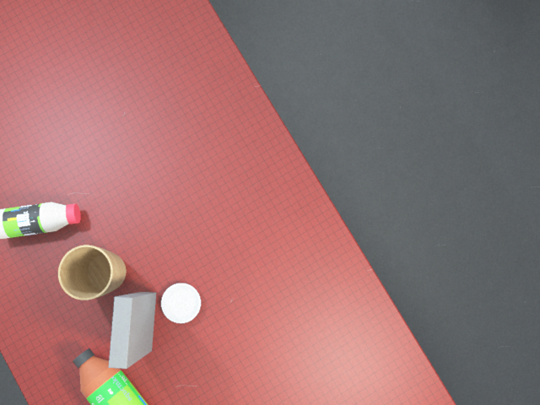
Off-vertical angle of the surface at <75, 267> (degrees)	4 degrees
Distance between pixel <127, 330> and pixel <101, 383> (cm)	14.0 centimeters
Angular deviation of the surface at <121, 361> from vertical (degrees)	88 degrees
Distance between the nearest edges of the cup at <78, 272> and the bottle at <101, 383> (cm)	7.9 centimeters
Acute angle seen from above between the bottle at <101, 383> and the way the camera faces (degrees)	40 degrees
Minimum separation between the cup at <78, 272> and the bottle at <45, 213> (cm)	5.1 centimeters
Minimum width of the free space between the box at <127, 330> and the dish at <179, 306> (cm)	1.1 centimeters
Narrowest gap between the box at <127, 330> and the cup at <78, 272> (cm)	2.6 centimeters
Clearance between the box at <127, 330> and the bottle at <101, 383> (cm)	2.9 centimeters
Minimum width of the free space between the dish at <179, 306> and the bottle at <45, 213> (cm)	17.1 centimeters
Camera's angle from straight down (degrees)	7 degrees
